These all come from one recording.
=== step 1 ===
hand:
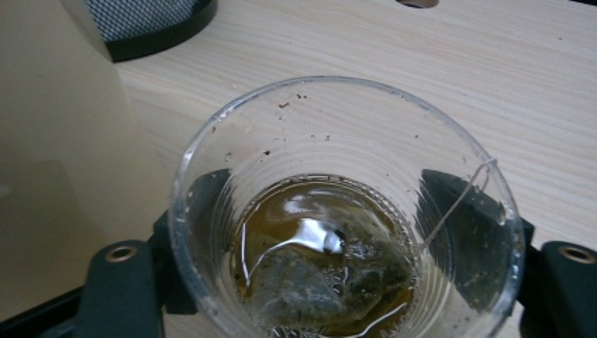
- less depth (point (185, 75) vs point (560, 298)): Point (560, 298)
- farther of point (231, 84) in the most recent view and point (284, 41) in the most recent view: Point (284, 41) in the most recent view
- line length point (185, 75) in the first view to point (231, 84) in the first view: 0.037 m
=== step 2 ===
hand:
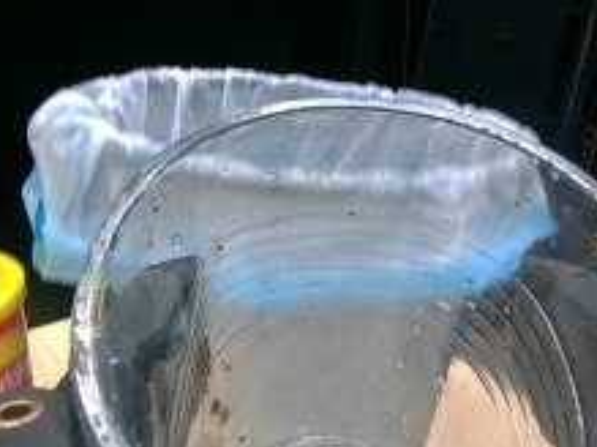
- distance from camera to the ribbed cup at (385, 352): 0.140 m
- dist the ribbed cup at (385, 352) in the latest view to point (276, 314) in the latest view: 0.028 m
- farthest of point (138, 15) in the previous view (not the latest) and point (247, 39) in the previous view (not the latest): Point (247, 39) in the previous view (not the latest)
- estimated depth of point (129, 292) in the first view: 0.055 m
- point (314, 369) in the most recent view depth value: 0.140 m
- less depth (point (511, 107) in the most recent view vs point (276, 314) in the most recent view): Point (276, 314) in the most recent view
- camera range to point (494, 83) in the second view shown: 1.665 m
